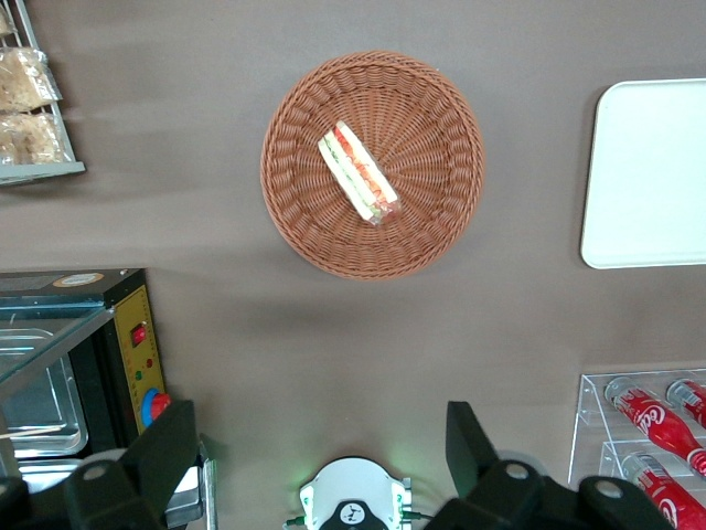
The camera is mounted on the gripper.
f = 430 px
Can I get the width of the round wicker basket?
About 290 mm across.
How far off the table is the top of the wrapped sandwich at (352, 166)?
Its top is 124 mm up.
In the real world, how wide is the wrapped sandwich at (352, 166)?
About 51 mm.
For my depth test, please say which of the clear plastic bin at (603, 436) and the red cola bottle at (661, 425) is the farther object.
The clear plastic bin is further.
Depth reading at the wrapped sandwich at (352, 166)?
523 mm.
